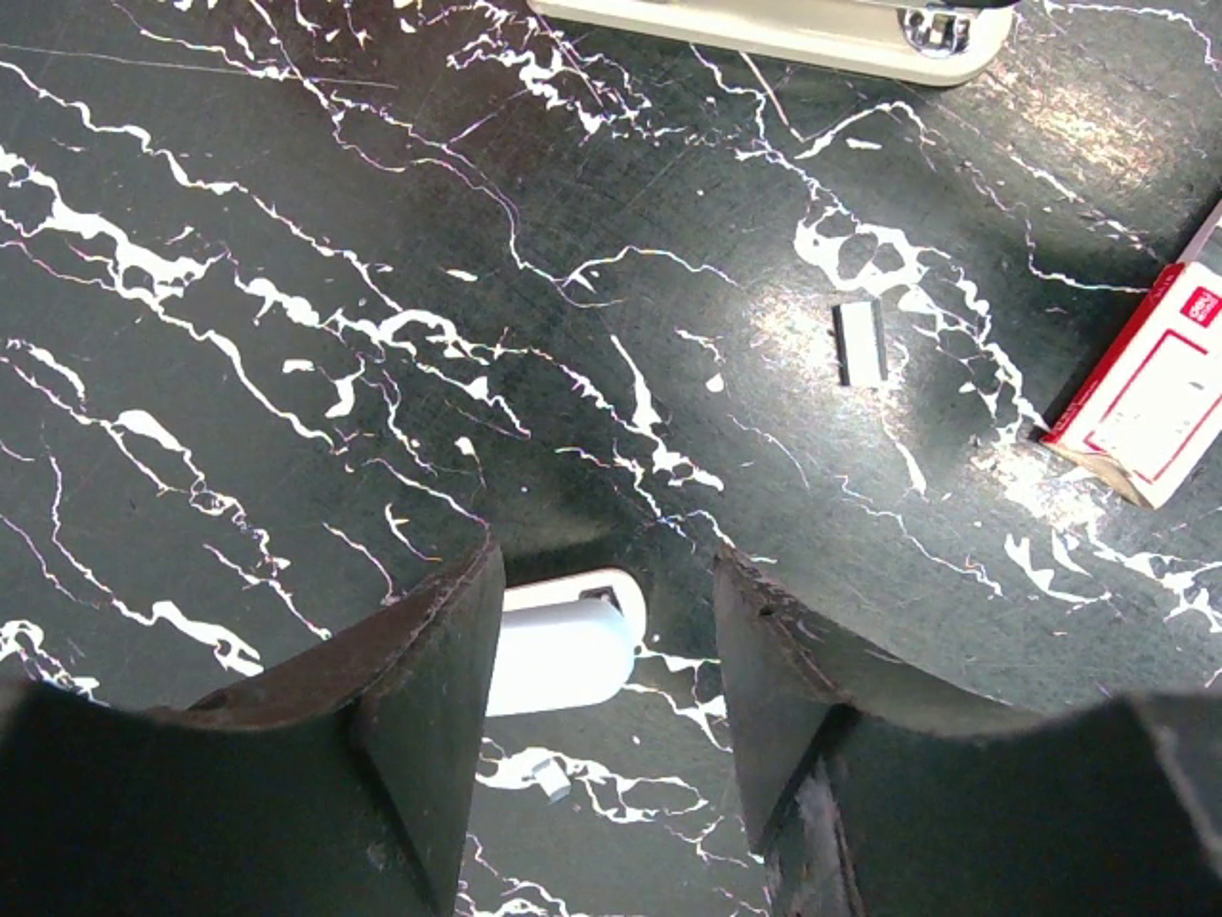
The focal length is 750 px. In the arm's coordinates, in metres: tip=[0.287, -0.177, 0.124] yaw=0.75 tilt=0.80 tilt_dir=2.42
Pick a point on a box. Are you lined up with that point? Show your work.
Box: at (1142, 419)
Where the gripper would land if lowered vertically: (639, 498)
Offset right in the picture ≈ 0.160 m
Offset up in the picture ≈ 0.030 m
Picture right, in the arm's axes = (cos(yaw), sin(yaw)) = (cos(0.75), sin(0.75)) = (0.732, 0.682)
Picture up, in the arm's axes = (-sin(yaw), cos(yaw)) = (-0.682, 0.732)
Move = offset right × picture right + offset up × picture up = 0.160 × (0.732, 0.682) + 0.030 × (-0.682, 0.732) = (0.097, 0.131) m
Target = tip + move = (0.287, -0.177) + (0.097, 0.131) = (0.384, -0.046) m
Distance to move = √(0.097² + 0.131²) = 0.163 m
Lined up (within 0.02 m)? 0.163 ≥ 0.02, so no
